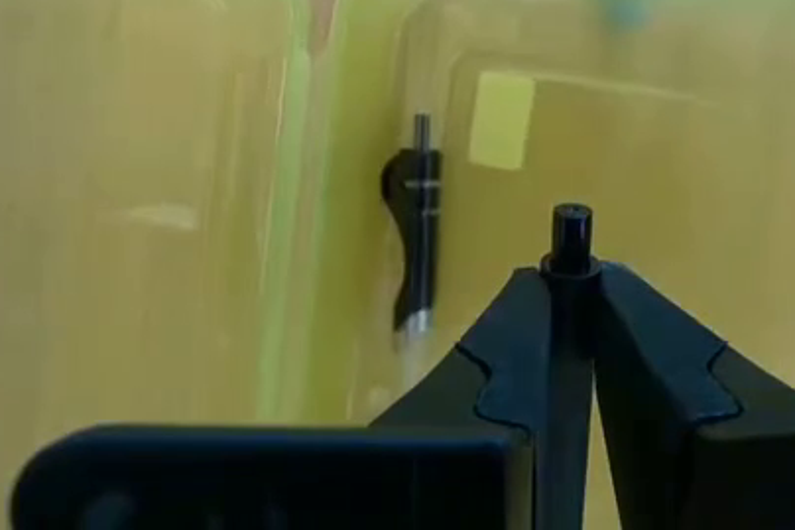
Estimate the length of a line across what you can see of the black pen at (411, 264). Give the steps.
Physical size ≈ 5.6 cm
Edges: (411, 146), (411, 351)
Size in pixels = 351 - 146 = 205 px
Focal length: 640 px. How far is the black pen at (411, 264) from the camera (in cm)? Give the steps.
Distance from the camera = focal length · physical size / size in pixels = 640 · 5.6 / 205 = 17.5 cm
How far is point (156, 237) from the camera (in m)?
0.166
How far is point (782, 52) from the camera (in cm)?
17.8
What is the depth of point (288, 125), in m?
0.166
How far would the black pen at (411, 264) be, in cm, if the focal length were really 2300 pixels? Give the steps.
Distance from the camera = focal length · physical size / size in pixels = 2300 · 5.6 / 205 = 62.8 cm
